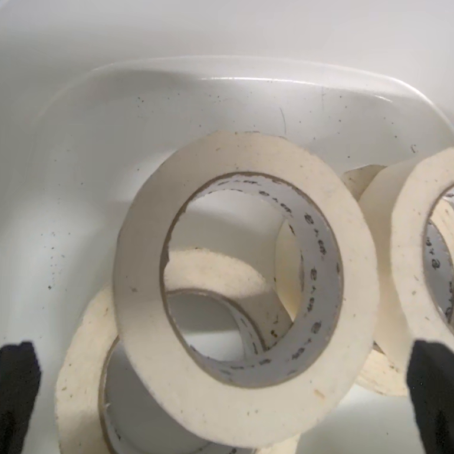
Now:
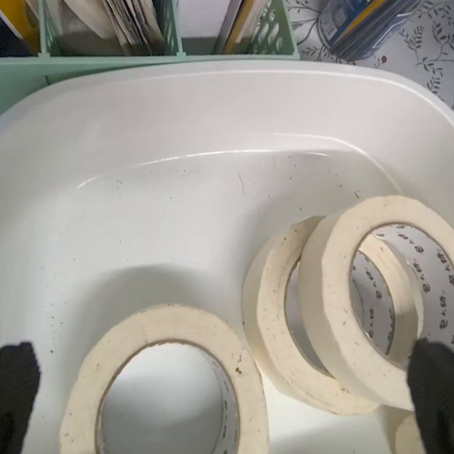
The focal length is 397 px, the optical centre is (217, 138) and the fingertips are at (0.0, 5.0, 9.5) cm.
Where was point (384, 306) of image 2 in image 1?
[442, 278]
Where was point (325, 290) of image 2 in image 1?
[393, 252]
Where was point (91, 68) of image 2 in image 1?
out of view
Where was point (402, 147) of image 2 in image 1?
out of view
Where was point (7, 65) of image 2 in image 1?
out of view
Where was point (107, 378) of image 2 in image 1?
[116, 327]
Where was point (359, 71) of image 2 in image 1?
out of view
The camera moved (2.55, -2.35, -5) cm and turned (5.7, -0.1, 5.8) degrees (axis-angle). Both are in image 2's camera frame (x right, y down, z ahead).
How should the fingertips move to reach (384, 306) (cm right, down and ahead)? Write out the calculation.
Same point in image 1: (442, 278)
Lens distortion: small
With the camera's turn undone = (442, 278) rotated by (-5.7, 0.1, -5.8) degrees = (467, 299)
Shift in x = 467 - 384 = 83 px
Pixels from centre = 467 - 217 = 250 px
Depth = (focal length * move right - pixels from centre * move ahead) / shift = (397 * 2.55 - 250 * (-5)) / 83 = (1012.35 - (-1250)) / 83 = 2262.35 / 83 = 27.3 cm
Right of the camera ≈ 11.4 cm
Down from the camera ≈ 10.8 cm
Offset = (right, down, depth) - fingertips = (11.4, 10.8, 27.3) - (0.0, 5.0, 9.5) = (11.4, 5.8, 17.8) cm
Between the fingers? no
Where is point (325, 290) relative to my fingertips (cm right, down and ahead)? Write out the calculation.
Same point in image 1: (393, 252)
Lens distortion: small
With the camera's turn undone = (393, 252) rotated by (-5.7, 0.1, -5.8) degrees = (413, 277)
Shift in x = 413 - 325 = 88 px
Pixels from centre = 413 - 217 = 196 px
Depth = (focal length * move right - pixels from centre * move ahead) / shift = (397 * 2.55 - 196 * (-5)) / 88 = (1012.35 - (-980)) / 88 = 1992.35 / 88 = 22.6 cm
Right of the camera ≈ 6.1 cm
Down from the camera ≈ 8.1 cm
Offset = (right, down, depth) - fingertips = (6.1, 8.1, 22.6) - (0.0, 5.0, 9.5) = (6.1, 3.1, 13.1) cm
Between the fingers? no
